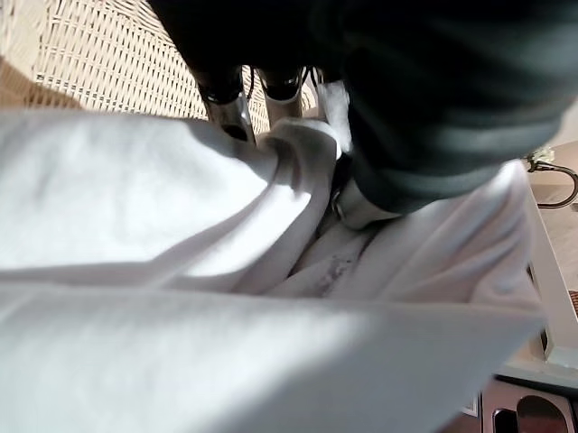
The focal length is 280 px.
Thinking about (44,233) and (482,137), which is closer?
(482,137)

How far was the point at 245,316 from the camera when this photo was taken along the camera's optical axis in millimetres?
84

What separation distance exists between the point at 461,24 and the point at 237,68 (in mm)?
70

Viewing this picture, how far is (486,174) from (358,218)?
39 mm

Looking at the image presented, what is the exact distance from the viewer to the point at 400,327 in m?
0.08

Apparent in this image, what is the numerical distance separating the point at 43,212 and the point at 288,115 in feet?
0.30

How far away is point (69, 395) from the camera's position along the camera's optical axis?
0.07 meters

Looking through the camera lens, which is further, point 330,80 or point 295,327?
point 330,80

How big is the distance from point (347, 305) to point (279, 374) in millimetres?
29

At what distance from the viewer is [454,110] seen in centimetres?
5.9

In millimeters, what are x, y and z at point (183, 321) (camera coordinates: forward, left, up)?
(80, 31, -25)

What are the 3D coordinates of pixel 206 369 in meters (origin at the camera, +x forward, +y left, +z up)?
(0.075, 0.024, -0.036)

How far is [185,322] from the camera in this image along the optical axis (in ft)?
0.26

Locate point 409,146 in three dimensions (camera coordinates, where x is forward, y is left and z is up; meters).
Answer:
(0.070, -0.028, 0.021)

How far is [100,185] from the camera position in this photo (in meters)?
0.09

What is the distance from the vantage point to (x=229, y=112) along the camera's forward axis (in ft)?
0.34

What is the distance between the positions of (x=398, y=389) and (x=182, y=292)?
0.07m

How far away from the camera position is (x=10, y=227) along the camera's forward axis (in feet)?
0.28

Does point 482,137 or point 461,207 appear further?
point 461,207

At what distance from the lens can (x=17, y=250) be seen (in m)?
0.09

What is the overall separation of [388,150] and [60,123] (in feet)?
0.33
